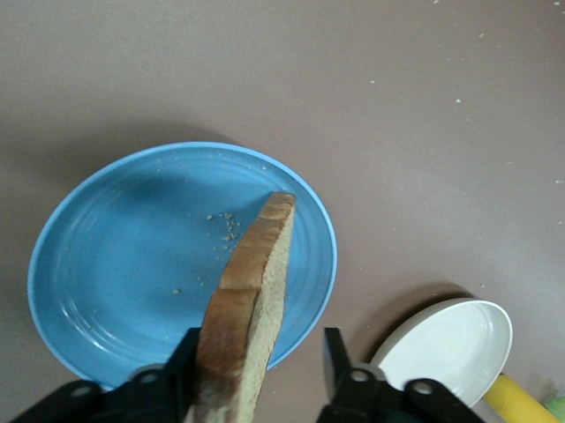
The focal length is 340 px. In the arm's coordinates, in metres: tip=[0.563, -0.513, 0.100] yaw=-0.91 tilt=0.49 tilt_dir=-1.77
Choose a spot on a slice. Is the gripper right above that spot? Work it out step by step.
Slice: at (240, 330)
Going straight down, the gripper lands at: (263, 343)
Offset right in the picture ~ -0.015 m
Offset up in the picture ~ 0.041 m
Picture right, in the arm's axes = (cos(yaw), sin(yaw)) = (cos(-0.91), sin(-0.91)) = (0.614, -0.790)
Picture up, in the arm's axes = (-sin(yaw), cos(yaw)) = (0.790, 0.614)
Move = offset right * picture right + offset up * picture up = -0.015 * (0.614, -0.790) + 0.041 * (0.790, 0.614) = (0.023, 0.037) m
New position = tip + move = (0.563, -0.513) + (0.023, 0.037) = (0.586, -0.476) m
Distance to move = sqrt(0.023**2 + 0.037**2) = 0.044 m
Lined up (within 0.02 m)? 0.044 >= 0.02, so no
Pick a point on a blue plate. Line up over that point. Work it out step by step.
Blue plate: at (132, 251)
Going straight down, the gripper lands at: (263, 343)
Offset right in the picture ~ -0.062 m
Offset up in the picture ~ 0.006 m
Picture right, in the arm's axes = (cos(yaw), sin(yaw)) = (cos(-0.91), sin(-0.91)) = (0.614, -0.790)
Picture up, in the arm's axes = (-sin(yaw), cos(yaw)) = (0.790, 0.614)
Move = offset right * picture right + offset up * picture up = -0.062 * (0.614, -0.790) + 0.006 * (0.790, 0.614) = (-0.033, 0.053) m
New position = tip + move = (0.563, -0.513) + (-0.033, 0.053) = (0.530, -0.460) m
Distance to move = sqrt((-0.033)**2 + 0.053**2) = 0.062 m
Already lined up (within 0.02 m)? 0.062 >= 0.02, so no
